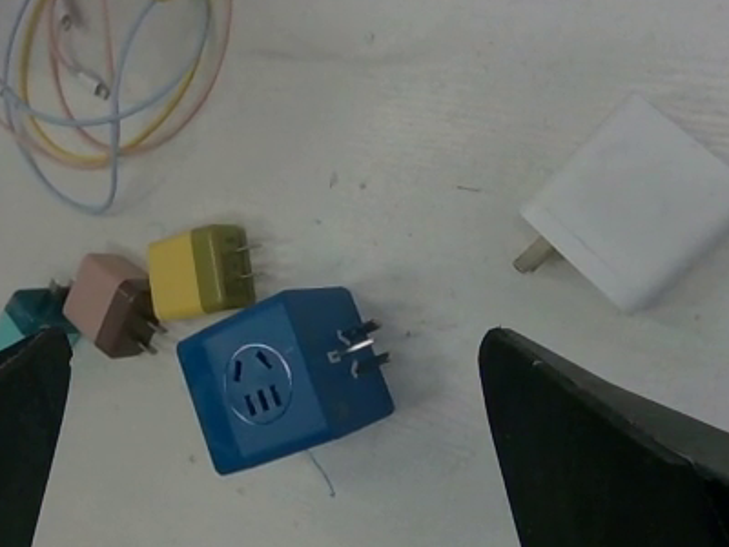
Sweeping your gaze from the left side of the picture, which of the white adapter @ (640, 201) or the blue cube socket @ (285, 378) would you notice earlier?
the blue cube socket
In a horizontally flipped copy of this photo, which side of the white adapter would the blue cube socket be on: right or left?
right
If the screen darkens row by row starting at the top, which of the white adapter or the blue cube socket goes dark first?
the white adapter
